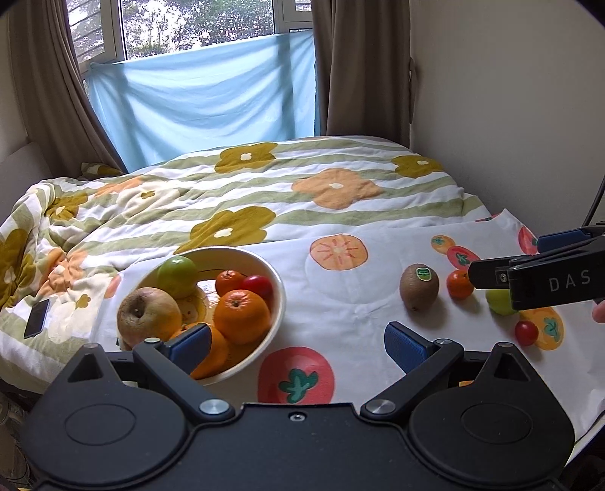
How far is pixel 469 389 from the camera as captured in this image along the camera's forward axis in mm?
61

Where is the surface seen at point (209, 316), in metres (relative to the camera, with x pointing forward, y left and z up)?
(0.311, 0.102, -0.062)

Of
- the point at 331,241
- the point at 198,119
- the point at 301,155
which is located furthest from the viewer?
the point at 198,119

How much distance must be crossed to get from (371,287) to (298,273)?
95mm

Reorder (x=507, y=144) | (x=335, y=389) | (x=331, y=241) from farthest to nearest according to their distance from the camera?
(x=507, y=144), (x=331, y=241), (x=335, y=389)

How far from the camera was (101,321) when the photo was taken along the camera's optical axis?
0.304 metres

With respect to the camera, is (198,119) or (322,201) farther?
(198,119)

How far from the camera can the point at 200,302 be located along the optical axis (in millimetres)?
328

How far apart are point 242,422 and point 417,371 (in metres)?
0.053

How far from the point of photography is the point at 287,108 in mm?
1416

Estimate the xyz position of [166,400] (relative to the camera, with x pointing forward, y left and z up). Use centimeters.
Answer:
(6.0, 3.3, -3.5)

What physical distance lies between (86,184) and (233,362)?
52.98 inches

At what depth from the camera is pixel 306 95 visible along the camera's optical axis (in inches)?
54.66

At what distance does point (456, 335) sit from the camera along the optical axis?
27.6cm

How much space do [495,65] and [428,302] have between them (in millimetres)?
1011

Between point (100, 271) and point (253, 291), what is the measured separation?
643 millimetres

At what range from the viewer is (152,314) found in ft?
0.796

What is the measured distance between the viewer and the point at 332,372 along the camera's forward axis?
260mm

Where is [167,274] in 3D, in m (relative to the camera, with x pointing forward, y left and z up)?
(0.307, 0.152, -0.014)

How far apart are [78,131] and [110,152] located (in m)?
0.253

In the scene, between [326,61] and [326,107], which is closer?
[326,61]

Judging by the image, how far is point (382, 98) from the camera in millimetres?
1290

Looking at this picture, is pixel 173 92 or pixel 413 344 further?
pixel 173 92
